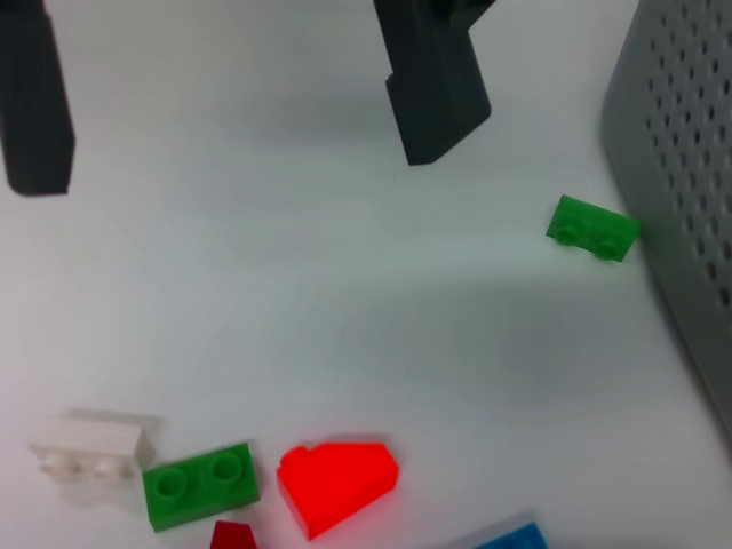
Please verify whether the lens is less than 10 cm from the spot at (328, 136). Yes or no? No.
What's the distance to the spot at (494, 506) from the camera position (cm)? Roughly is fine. Around 21 cm.
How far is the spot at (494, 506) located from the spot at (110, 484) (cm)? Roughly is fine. Around 11 cm.
